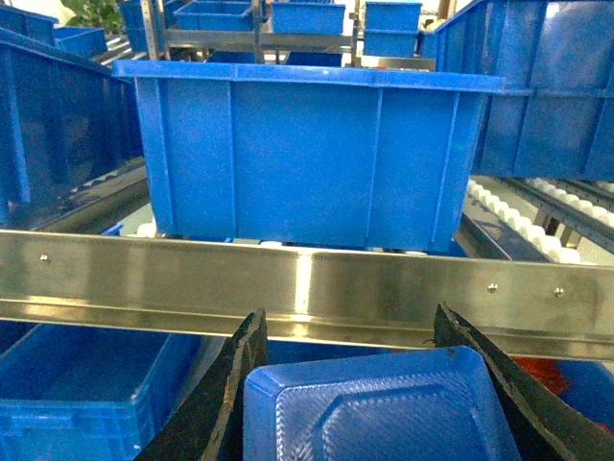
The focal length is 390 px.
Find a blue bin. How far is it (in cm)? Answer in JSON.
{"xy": [376, 173], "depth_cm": 36.7}
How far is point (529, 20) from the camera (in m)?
0.667
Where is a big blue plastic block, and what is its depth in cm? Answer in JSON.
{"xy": [109, 405], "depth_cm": 66.3}
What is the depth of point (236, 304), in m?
0.349
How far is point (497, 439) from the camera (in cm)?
6.4
